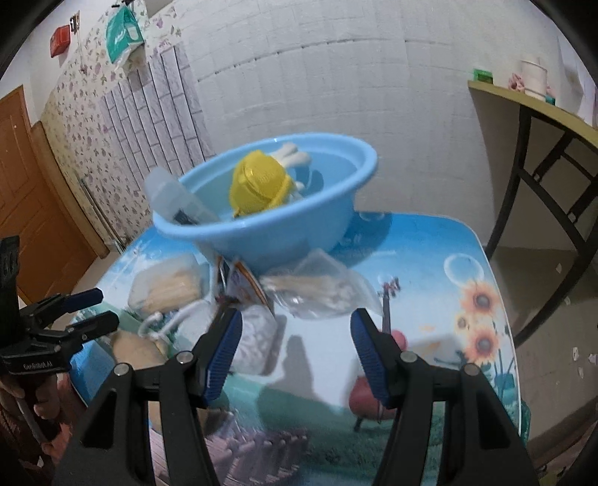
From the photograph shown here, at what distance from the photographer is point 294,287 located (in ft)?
0.607

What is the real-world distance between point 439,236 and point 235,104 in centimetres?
71.7

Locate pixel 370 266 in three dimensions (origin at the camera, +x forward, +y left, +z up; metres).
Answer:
(0.222, -0.075, -0.014)

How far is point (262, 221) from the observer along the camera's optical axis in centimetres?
14.3

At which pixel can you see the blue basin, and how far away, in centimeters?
[284,232], 17.6 centimeters

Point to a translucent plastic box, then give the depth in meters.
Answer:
(176,198), 0.175 meters

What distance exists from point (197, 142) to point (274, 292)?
31.97 inches

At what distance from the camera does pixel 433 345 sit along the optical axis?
145 mm

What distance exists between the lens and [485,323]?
14.2 cm

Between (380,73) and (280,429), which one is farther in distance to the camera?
(380,73)

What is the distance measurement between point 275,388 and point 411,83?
741 millimetres

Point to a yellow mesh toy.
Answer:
(262, 183)

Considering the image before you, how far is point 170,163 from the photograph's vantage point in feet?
2.785

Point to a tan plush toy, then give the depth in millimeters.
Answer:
(131, 348), 136 millimeters

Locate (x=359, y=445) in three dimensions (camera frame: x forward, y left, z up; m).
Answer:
(0.105, -0.041, -0.124)

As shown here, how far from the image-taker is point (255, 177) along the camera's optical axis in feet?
0.866

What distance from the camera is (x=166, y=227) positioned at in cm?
17.0

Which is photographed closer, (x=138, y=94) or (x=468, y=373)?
(x=468, y=373)

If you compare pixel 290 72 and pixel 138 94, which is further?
pixel 138 94

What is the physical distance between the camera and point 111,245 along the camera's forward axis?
4.903 ft

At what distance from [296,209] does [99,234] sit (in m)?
2.149
